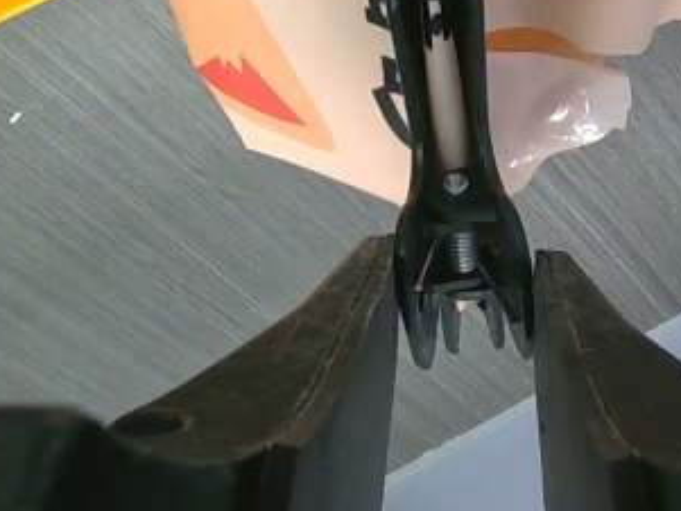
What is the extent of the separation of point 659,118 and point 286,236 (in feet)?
0.531

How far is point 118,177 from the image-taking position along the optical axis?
362 millimetres

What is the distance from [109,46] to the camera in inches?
12.76

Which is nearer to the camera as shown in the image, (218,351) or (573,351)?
(573,351)

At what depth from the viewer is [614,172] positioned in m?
0.358

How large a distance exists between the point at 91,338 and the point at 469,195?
1.010 feet

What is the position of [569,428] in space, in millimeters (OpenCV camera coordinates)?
(22, 16, 84)

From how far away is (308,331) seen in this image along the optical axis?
0.103 m

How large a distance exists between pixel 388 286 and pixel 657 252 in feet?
0.972

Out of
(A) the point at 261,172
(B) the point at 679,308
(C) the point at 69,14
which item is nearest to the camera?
(C) the point at 69,14

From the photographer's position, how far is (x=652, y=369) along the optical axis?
0.087m

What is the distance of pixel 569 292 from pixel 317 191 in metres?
0.256

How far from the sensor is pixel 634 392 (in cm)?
8.0

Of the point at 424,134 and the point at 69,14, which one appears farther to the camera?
the point at 69,14

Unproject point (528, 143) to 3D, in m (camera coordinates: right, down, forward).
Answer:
(0.038, -0.023, 0.177)

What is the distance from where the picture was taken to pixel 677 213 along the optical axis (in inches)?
14.62

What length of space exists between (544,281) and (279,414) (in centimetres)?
5.4

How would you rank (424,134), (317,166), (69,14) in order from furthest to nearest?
(69,14)
(317,166)
(424,134)

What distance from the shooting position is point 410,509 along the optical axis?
495 millimetres

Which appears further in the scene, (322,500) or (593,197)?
(593,197)

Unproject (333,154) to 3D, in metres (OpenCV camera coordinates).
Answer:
(-0.001, -0.022, 0.193)

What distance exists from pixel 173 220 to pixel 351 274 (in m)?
0.260

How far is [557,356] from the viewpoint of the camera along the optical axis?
9.5cm
